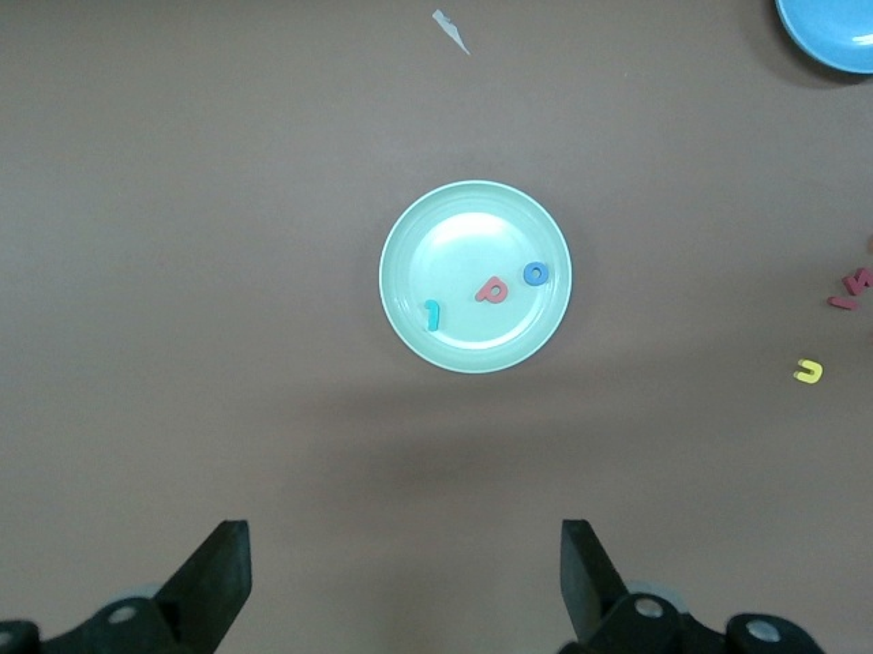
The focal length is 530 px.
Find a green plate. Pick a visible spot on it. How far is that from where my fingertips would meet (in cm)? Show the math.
Where the fingertips would meet: pixel (407, 532), depth ≈ 16.4 cm
Green plate: pixel (474, 266), depth ≈ 56.0 cm
Forward = object depth − fingertip depth = 56.0 − 16.4 = 39.6 cm
Right of the fingertips ≈ 4.5 cm
Down from the fingertips ≈ -13.3 cm
Distance = √(forward² + right² + down²) = √(39.6² + 4.5² + (-13.3)²) = 42.0 cm
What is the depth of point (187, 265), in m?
0.57
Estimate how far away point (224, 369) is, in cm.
58.5
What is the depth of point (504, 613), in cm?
62.1
